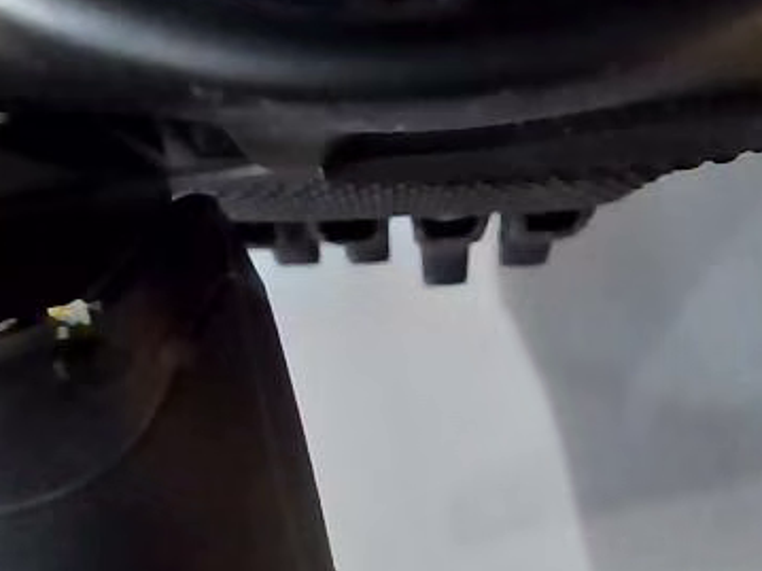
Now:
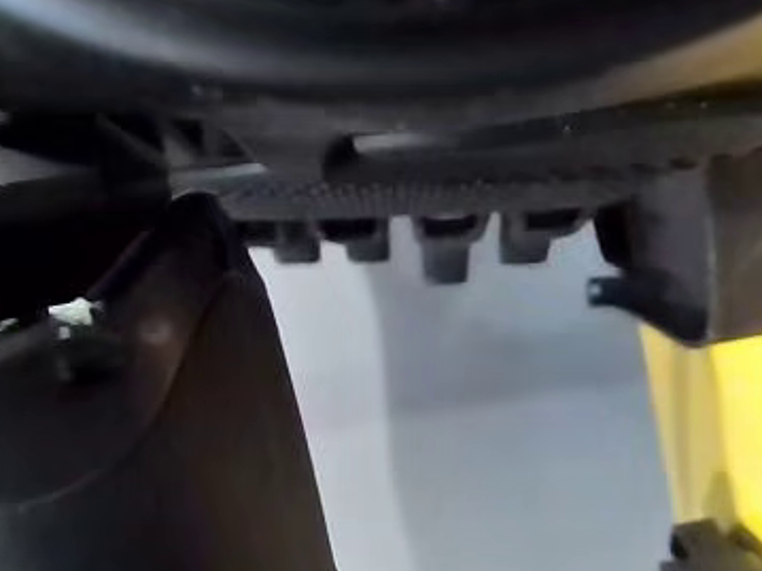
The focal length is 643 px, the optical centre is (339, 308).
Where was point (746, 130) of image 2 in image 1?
on the gripper
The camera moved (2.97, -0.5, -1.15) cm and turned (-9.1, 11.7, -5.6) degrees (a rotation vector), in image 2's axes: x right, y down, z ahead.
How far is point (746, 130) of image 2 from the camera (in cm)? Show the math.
In image 1: it moves with the camera, so can't triangulate
Depth ≈ 6.9 cm
